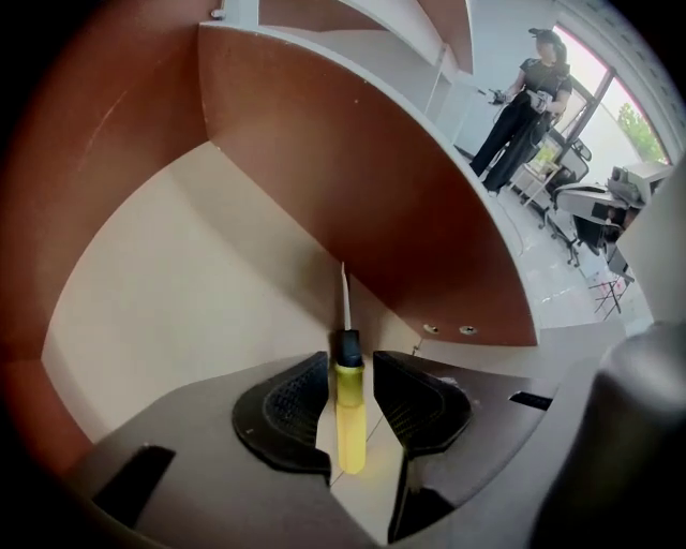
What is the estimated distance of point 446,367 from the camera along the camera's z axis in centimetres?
6.6

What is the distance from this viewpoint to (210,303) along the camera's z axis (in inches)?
3.07

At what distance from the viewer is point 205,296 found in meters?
0.077
